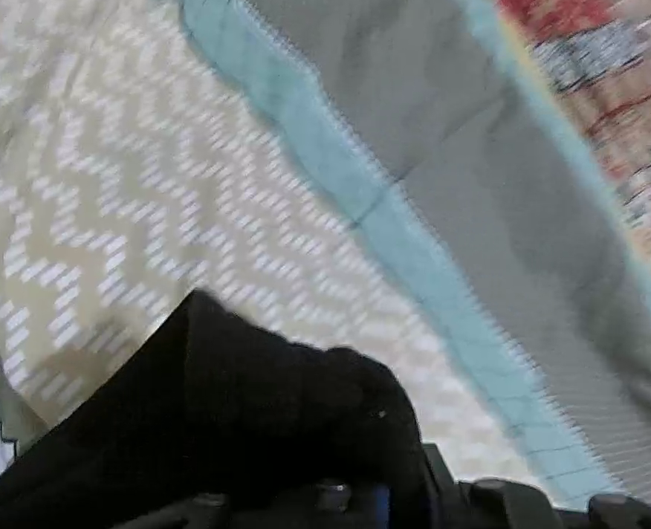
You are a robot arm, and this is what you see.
The spot at (x=452, y=23) has a depth from the camera of 21.4 inches.
Seen from the camera, the spot at (x=217, y=148) lies at a depth of 13.4 inches.
As far as I can tell, the spot at (x=157, y=119) is 12.6 inches from the camera.
